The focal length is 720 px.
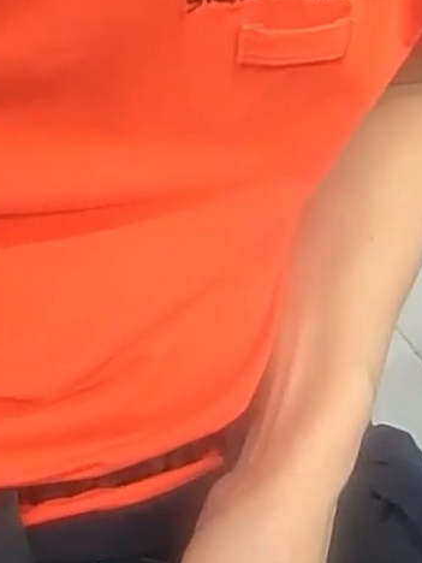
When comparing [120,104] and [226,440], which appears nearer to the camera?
[120,104]

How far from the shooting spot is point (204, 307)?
283 millimetres

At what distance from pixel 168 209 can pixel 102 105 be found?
0.154 ft

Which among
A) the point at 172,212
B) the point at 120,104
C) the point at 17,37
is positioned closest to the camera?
the point at 17,37

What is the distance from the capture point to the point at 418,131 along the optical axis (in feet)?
1.228

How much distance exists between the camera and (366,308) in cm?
33.4

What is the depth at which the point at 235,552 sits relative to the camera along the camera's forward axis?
0.265 metres

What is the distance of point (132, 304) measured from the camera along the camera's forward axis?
0.274 meters

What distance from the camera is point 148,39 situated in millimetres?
226

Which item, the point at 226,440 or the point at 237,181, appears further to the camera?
the point at 226,440

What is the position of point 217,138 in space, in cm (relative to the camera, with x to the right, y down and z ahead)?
(0.2, -4.9, 25.8)

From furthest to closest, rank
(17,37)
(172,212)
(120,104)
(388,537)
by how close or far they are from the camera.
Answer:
(388,537)
(172,212)
(120,104)
(17,37)

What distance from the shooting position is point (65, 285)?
0.869 ft

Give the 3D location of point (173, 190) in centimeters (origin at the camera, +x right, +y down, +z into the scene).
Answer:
(-1.4, -3.2, 26.4)

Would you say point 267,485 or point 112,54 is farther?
point 267,485

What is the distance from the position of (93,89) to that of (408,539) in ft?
0.784

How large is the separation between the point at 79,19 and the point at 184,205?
0.077m

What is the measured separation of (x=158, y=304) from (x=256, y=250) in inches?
1.77

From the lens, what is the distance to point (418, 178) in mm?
370

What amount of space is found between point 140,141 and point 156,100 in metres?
0.015

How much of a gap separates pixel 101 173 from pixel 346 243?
142mm

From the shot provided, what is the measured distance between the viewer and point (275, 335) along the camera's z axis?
337 mm

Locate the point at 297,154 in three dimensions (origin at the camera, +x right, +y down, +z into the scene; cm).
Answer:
(3.1, -4.5, 27.3)
